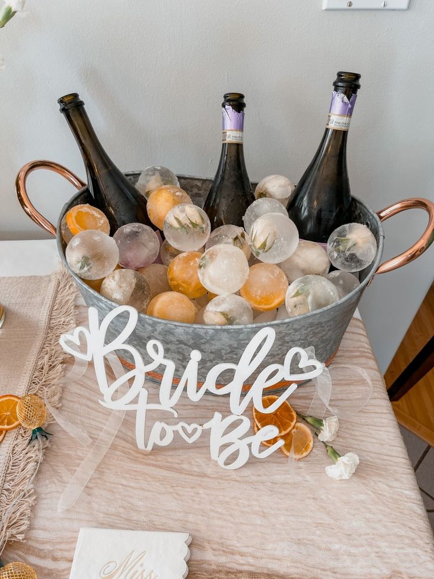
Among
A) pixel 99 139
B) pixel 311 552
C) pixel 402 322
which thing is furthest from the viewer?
pixel 402 322

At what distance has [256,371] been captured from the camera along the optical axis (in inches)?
18.4

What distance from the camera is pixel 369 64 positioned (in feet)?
1.90

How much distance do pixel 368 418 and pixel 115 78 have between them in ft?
1.94

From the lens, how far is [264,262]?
1.45 feet

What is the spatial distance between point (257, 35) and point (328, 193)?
0.24 metres

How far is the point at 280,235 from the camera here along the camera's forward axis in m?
0.42

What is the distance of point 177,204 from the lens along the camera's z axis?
1.61 ft

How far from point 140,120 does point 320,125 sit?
0.96 ft

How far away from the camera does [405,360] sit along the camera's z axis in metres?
1.24

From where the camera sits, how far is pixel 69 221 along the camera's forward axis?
471mm

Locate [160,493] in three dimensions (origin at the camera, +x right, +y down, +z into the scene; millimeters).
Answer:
(-62, 221, 417)

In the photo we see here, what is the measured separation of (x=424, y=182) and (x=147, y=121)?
0.51 m

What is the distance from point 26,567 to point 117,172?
0.48 m

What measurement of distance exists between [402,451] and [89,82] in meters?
0.66

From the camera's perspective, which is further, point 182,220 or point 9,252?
point 9,252

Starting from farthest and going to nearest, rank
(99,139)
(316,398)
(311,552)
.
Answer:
(99,139)
(316,398)
(311,552)

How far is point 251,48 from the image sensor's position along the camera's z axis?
21.9 inches

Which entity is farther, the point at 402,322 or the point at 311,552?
the point at 402,322

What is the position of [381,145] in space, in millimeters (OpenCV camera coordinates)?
(284, -248, 663)

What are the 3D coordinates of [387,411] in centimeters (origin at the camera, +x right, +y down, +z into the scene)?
(22, 15, 49)

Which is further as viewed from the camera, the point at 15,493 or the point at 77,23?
the point at 77,23

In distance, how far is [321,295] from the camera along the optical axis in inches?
16.1
